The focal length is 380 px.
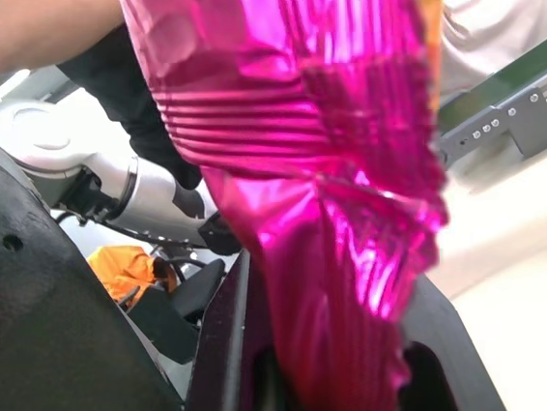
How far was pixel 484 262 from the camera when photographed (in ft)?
1.07

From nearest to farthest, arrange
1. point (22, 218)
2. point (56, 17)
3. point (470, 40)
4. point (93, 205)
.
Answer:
point (22, 218)
point (93, 205)
point (56, 17)
point (470, 40)

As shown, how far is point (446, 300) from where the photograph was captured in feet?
0.23

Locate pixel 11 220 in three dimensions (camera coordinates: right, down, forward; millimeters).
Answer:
(-158, 9, 230)

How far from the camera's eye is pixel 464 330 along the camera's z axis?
0.07 m

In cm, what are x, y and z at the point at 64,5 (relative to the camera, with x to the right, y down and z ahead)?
(-23.9, -22.9, 43.3)

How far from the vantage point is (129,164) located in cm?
32.5

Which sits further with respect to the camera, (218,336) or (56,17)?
(56,17)

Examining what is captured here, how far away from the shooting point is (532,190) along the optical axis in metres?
0.35

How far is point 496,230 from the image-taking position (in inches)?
13.68

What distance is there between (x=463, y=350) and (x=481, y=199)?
0.38 meters

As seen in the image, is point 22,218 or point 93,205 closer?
point 22,218

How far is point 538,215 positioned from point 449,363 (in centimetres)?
33.6

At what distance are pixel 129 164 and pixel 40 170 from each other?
68 millimetres

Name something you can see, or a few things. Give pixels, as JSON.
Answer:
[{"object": "pink foil", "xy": [334, 211]}]

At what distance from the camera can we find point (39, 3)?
0.43m

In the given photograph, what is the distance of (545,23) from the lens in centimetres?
68.9
